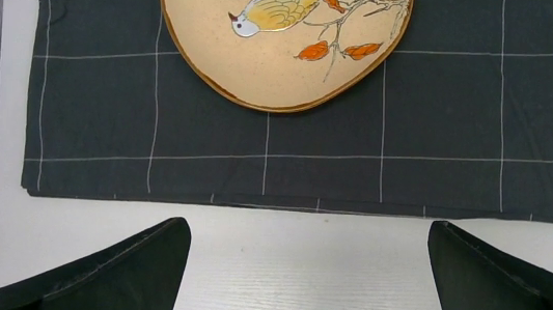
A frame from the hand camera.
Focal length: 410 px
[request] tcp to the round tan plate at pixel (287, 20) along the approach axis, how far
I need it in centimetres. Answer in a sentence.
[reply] The approach depth from the fingertips to the round tan plate is about 23 centimeters.
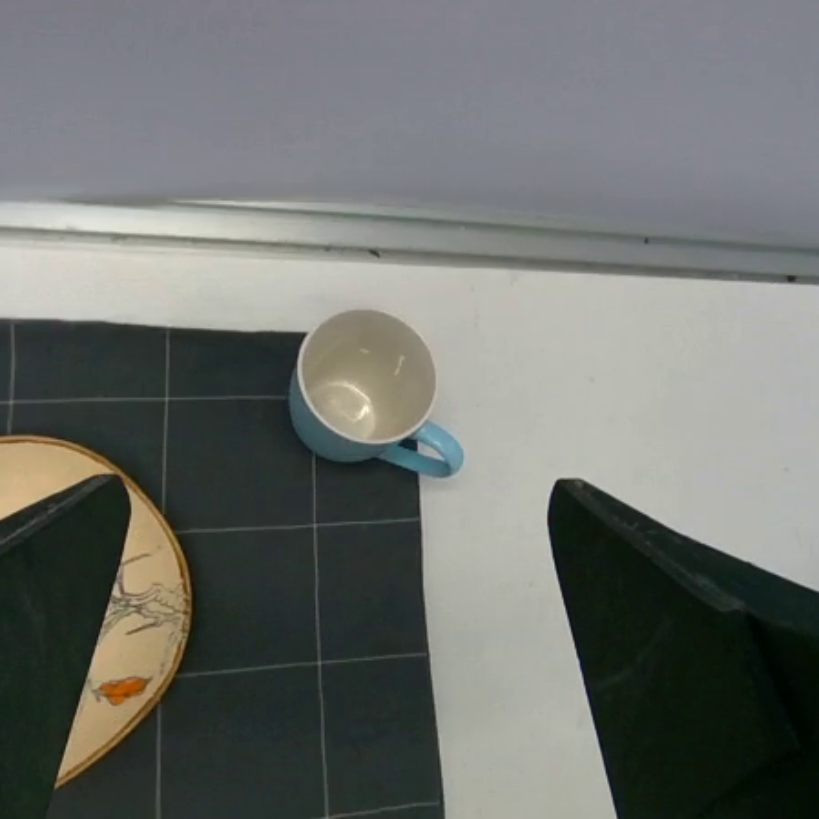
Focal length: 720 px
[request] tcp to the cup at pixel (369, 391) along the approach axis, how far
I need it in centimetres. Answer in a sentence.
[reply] The approach depth from the fingertips to the cup at pixel (369, 391) is about 22 centimeters.
